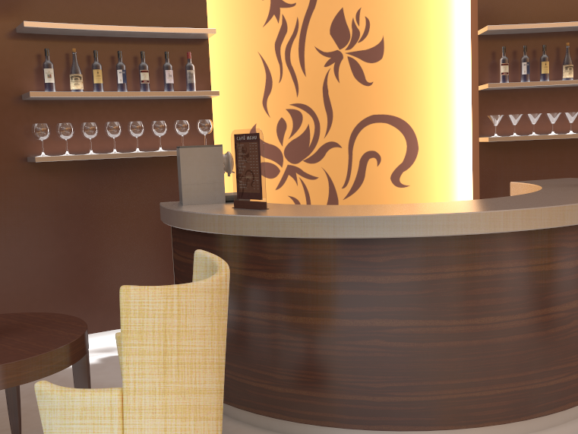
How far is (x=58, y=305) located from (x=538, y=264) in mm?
3315

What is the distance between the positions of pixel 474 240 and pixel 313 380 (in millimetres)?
996

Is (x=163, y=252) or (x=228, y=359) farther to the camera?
(x=163, y=252)

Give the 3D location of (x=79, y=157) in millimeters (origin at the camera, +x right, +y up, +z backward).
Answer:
(-1420, 401, -4580)

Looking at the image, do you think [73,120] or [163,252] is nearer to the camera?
[73,120]

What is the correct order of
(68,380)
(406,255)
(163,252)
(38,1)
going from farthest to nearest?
(163,252)
(38,1)
(68,380)
(406,255)

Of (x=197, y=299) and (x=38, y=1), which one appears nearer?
(x=197, y=299)

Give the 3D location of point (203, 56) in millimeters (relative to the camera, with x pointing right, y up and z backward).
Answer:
(-647, 1219, -5134)

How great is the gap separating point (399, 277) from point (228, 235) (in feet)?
2.93

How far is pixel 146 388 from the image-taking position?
2.16 meters

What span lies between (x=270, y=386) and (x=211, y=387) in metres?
1.00

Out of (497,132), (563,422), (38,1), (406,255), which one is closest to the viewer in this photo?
(406,255)

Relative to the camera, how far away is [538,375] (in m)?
3.16

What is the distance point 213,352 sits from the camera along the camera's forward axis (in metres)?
2.35

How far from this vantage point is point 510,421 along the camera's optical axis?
10.3 feet

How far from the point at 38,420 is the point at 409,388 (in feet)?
6.60

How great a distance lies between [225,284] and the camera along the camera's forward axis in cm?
239

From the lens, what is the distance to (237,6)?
19.4 ft

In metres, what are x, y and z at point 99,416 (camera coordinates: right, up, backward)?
(-0.60, -0.63, -2.15)

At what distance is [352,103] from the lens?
6.16m

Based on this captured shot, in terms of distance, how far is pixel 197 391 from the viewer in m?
2.29

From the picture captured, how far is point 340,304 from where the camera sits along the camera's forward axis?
3098mm

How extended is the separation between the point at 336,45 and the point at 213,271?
156 inches
